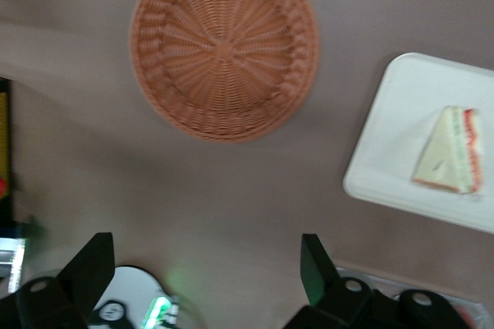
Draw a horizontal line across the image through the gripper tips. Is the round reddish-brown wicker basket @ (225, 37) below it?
No.
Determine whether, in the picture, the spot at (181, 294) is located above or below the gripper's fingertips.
In the picture, the spot at (181, 294) is below the gripper's fingertips.
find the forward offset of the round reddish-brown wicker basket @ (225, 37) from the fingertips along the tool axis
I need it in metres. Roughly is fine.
It's 0.39 m.
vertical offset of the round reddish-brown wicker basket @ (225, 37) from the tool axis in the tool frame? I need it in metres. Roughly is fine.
Go 0.15 m up.
